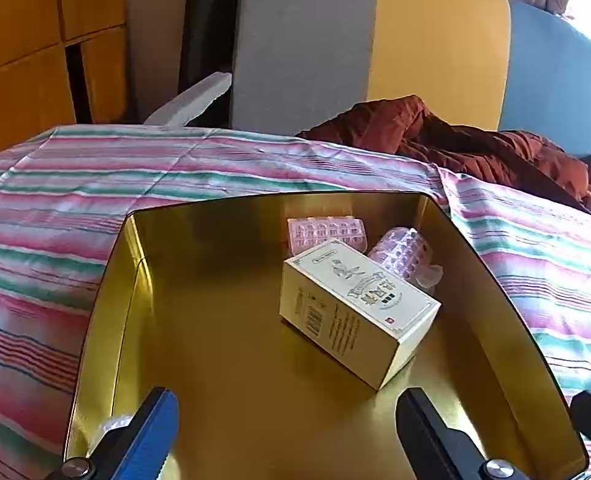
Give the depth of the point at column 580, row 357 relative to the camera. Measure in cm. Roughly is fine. 25 cm.
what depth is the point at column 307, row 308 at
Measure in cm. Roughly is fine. It's 25 cm away.
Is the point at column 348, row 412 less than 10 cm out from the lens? No
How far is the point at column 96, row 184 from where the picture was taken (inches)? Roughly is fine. It's 18 in away.
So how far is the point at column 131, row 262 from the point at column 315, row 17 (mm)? I'd say 891 mm.
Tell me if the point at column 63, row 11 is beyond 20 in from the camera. Yes
